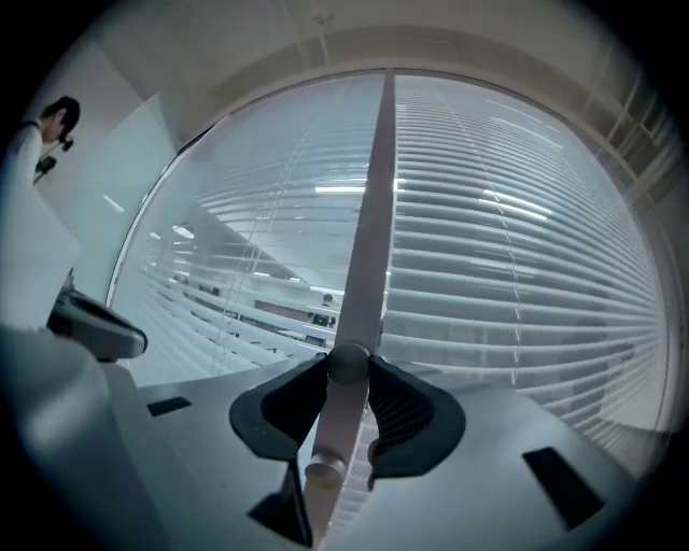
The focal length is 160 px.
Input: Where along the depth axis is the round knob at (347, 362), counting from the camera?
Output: 10.9 centimeters
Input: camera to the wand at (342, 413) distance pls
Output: 10.4 centimeters
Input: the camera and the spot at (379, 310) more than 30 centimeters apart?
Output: no
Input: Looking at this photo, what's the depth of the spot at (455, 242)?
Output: 13.7 centimeters
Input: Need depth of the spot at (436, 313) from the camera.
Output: 12.2 centimeters
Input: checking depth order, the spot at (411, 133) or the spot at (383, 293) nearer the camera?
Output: the spot at (383, 293)
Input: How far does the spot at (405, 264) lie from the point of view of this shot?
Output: 13.9 centimeters
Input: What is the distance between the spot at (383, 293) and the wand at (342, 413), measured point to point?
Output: 10.1 centimeters
